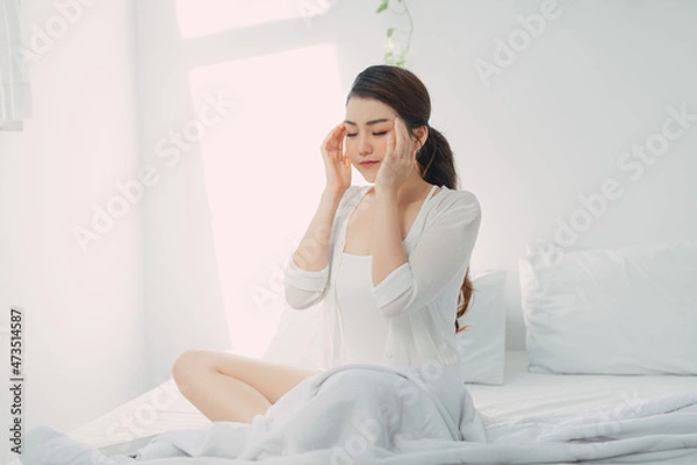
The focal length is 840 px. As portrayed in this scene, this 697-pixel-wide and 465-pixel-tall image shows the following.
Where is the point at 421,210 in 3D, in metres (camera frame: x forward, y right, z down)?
(1.93, 0.17, -0.05)

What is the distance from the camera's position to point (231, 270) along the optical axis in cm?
337

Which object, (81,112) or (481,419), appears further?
(81,112)

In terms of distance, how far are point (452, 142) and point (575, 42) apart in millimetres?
564

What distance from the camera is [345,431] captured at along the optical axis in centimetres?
140

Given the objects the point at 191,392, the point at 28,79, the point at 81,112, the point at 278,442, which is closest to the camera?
the point at 278,442

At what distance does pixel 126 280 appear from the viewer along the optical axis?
10.8 ft

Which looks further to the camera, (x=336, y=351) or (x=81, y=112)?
(x=81, y=112)

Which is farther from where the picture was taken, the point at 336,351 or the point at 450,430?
the point at 336,351

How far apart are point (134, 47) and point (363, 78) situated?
1.76 metres

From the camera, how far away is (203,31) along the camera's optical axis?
132 inches

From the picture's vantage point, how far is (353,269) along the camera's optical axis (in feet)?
6.37

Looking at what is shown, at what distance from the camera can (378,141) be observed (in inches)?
75.1

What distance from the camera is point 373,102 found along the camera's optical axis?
1.90m

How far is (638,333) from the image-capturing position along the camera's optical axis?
2643 mm

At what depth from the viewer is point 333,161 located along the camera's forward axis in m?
2.10

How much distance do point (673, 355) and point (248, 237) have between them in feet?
5.37

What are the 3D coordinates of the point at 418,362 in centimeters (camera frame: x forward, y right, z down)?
(186, 16, 29)

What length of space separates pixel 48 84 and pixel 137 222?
75 cm

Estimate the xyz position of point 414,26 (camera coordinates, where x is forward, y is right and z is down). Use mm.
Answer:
(3146, 247, -774)

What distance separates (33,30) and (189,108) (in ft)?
2.47

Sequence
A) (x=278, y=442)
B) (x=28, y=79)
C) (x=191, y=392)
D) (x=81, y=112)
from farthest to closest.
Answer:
(x=81, y=112) → (x=28, y=79) → (x=191, y=392) → (x=278, y=442)

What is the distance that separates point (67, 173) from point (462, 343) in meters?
1.47
